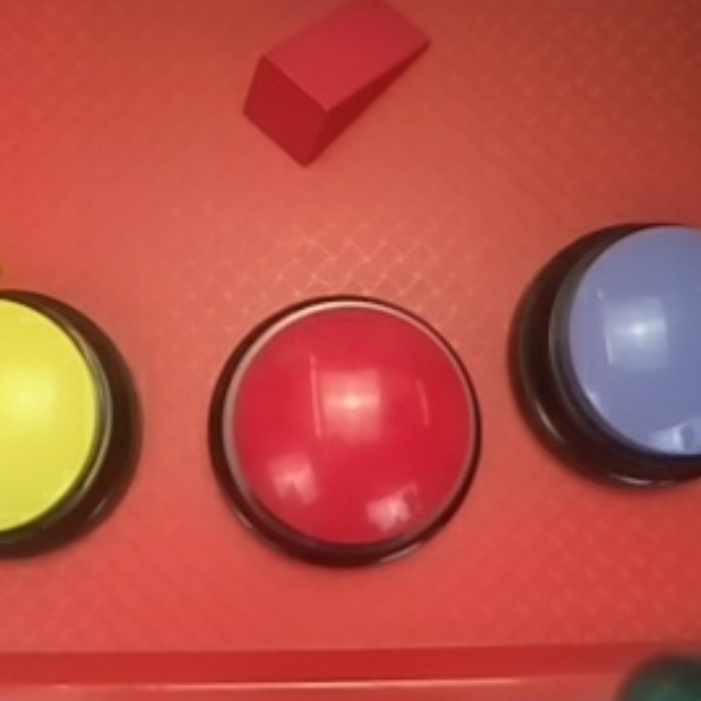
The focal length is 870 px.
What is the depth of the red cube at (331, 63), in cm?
30.6
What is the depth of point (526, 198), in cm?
30.0
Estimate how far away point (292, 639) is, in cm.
28.9
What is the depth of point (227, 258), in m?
0.297
